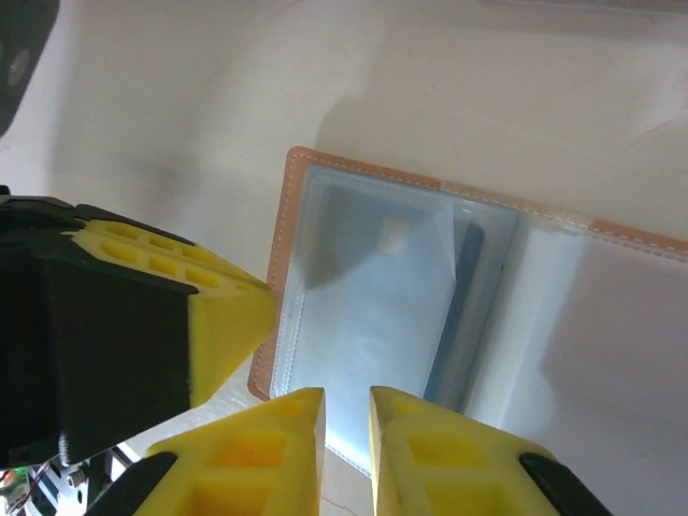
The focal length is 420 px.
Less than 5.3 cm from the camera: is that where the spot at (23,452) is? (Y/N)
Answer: N
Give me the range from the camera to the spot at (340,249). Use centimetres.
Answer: 14 cm
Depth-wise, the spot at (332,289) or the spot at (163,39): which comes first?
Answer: the spot at (332,289)
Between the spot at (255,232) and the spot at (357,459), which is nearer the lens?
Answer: the spot at (357,459)
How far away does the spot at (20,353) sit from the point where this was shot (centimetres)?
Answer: 10 cm
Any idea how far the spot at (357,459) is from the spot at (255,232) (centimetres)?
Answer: 10 cm
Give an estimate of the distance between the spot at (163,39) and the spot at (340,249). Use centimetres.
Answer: 14 cm
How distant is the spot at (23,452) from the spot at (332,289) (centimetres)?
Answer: 9 cm
